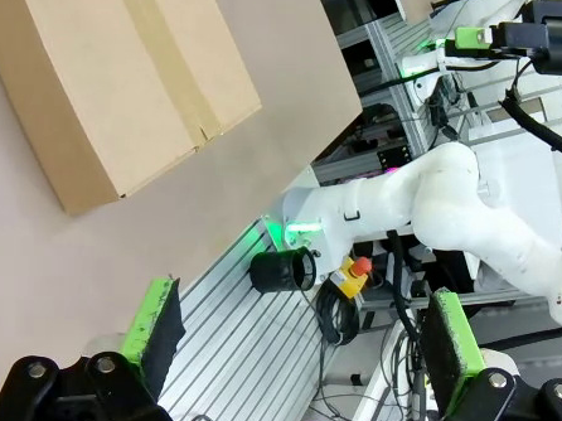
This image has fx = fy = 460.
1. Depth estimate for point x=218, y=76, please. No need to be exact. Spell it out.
five hundred one millimetres
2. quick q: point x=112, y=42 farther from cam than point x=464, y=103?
no
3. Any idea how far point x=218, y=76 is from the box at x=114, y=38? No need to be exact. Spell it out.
one hundred forty-two millimetres
